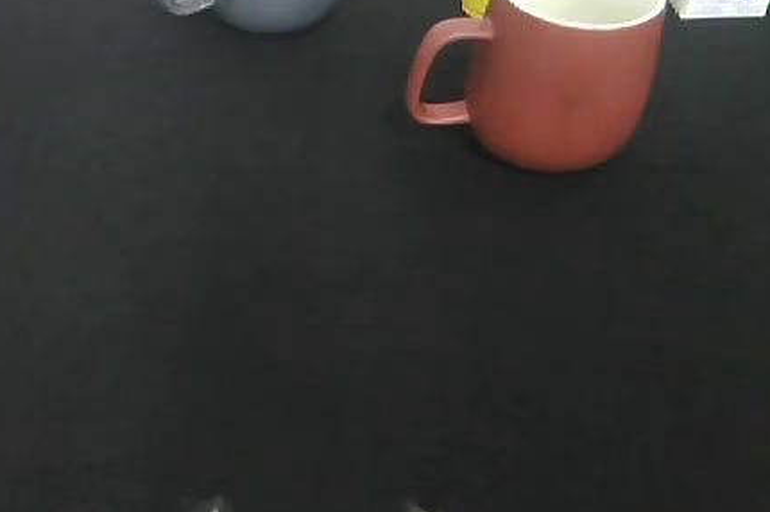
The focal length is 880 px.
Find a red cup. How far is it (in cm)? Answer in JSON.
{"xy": [568, 36], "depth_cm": 38.4}
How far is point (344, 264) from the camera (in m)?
0.395
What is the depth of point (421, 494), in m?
0.315
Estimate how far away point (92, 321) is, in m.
0.371
